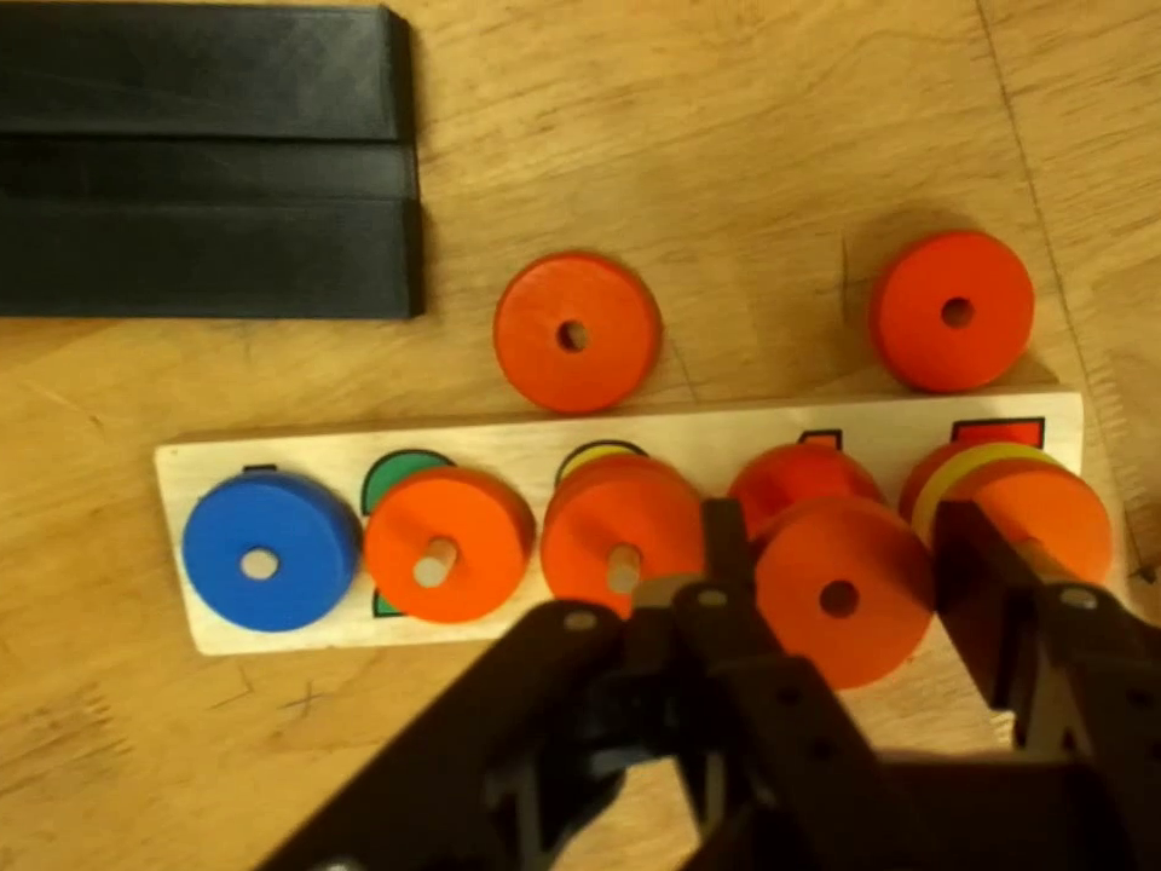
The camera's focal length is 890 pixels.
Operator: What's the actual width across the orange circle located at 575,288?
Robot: 3.6 cm.
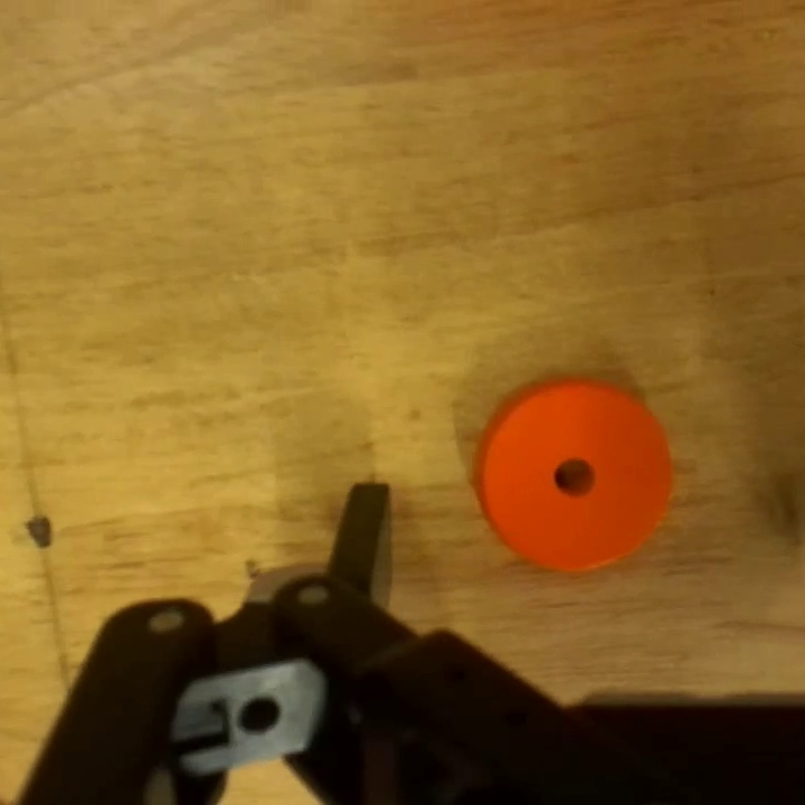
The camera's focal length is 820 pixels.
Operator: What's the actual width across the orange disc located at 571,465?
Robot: 3.6 cm.
